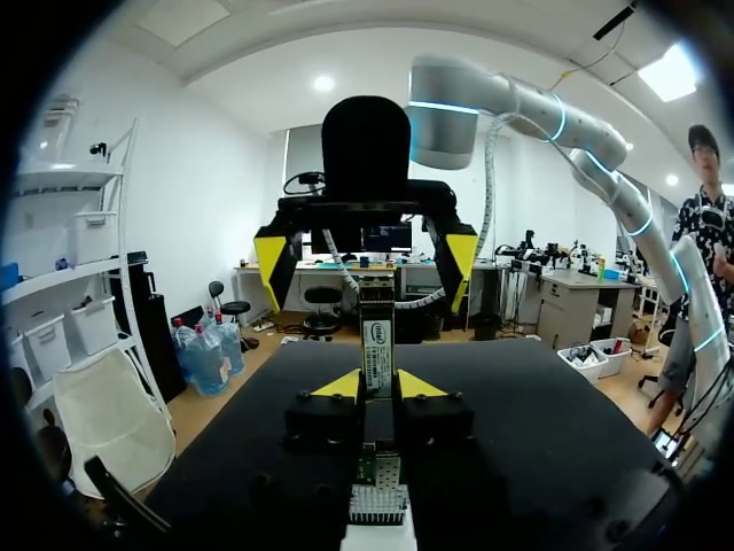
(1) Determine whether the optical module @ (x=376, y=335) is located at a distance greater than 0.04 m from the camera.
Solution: Yes
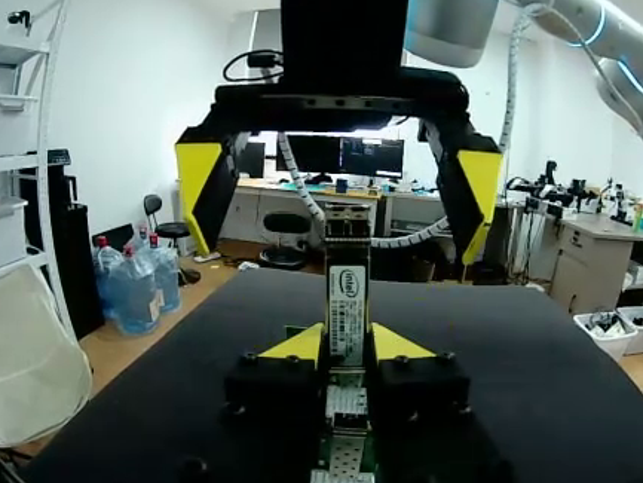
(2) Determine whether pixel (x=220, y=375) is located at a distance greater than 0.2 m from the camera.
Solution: Yes
